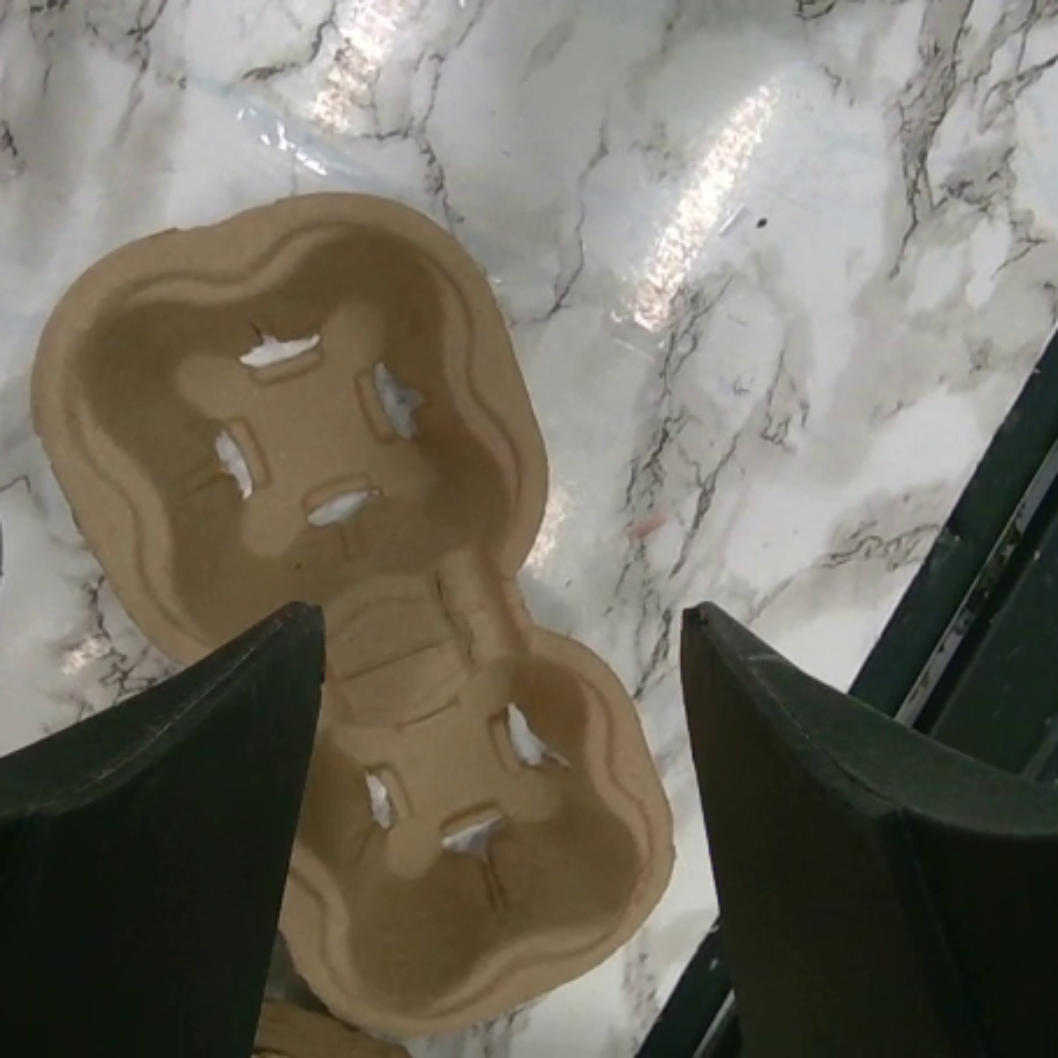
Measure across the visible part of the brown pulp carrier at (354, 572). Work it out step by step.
Physical span ≈ 21.0 cm
Edge pixels: (208, 229), (535, 993)
Span in the image = √((535 - 208)² + (993 - 229)²) = 831 px
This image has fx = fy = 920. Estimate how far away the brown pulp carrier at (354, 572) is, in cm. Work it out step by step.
Depth = focal length · physical span / span in the image = 920 · 21.0 / 831 = 23.2 cm
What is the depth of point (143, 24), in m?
0.224
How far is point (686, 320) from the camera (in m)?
0.266
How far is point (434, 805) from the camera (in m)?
0.277
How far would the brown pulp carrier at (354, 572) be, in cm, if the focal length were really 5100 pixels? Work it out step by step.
Depth = focal length · physical span / span in the image = 5100 · 21.0 / 831 = 128.9 cm
